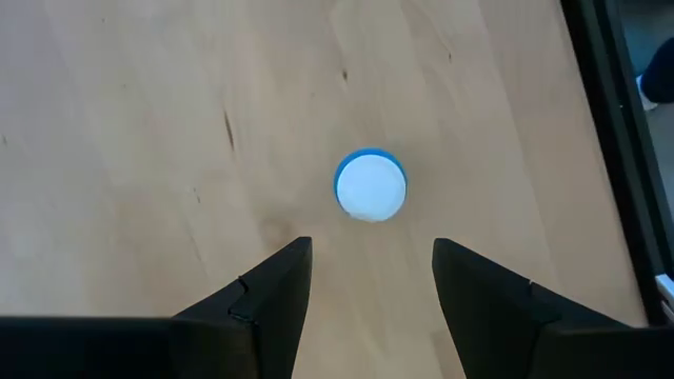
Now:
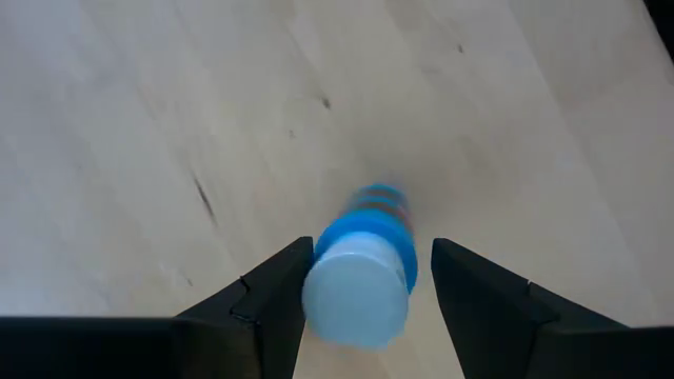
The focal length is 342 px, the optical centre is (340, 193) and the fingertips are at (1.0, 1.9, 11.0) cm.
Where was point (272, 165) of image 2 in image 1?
[291, 117]
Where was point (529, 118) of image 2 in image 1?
[490, 121]
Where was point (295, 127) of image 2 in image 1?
[316, 90]
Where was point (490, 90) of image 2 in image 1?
[467, 93]
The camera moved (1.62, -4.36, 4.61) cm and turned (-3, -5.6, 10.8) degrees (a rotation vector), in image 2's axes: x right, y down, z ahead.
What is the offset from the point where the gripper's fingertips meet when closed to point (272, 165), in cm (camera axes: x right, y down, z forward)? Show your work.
Same point in image 1: (291, 117)
Lens distortion: small
Without the rotation = (291, 117) rotated by (3, 5.6, -10.8) degrees = (309, 106)
Disparity in y = 106 - 165 = -59 px
Pixels from centre = 106 - 193 = -87 px
Depth = (focal length * move down - pixels from centre * move ahead) / disparity = (342 * (-4.36) - (-87) * 4.61) / (-59) = (-1491.12 - (-401.07)) / (-59) = -1090.05 / (-59) = 18.5 cm
Right of the camera = (x - centre x) * depth / focal length = (272 - 340) * 18.5 / 342 = -3.7 cm
Down from the camera = (y - centre y) * depth / focal length = (165 - 193) * 18.5 / 342 = -1.5 cm
From the fingertips = (right, down, depth) - fingertips = (-3.7, -1.5, 18.5) - (1.0, 1.9, 11.0) = (-4.7, -3.4, 7.5) cm
Between the fingers? no
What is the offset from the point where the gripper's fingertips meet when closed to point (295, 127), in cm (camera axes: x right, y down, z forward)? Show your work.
Same point in image 1: (316, 90)
Lens distortion: small
Without the rotation = (316, 90) rotated by (3, 5.6, -10.8) degrees = (328, 74)
Disparity in y = 74 - 127 = -53 px
Pixels from centre = 74 - 193 = -119 px
Depth = (focal length * move down - pixels from centre * move ahead) / disparity = (342 * (-4.36) - (-119) * 4.61) / (-53) = (-1491.12 - (-548.59)) / (-53) = -942.53 / (-53) = 17.8 cm
Right of the camera = (x - centre x) * depth / focal length = (295 - 340) * 17.8 / 342 = -2.3 cm
Down from the camera = (y - centre y) * depth / focal length = (127 - 193) * 17.8 / 342 = -3.4 cm
From the fingertips = (right, down, depth) - fingertips = (-2.3, -3.4, 17.8) - (1.0, 1.9, 11.0) = (-3.3, -5.3, 6.8) cm
Between the fingers? no
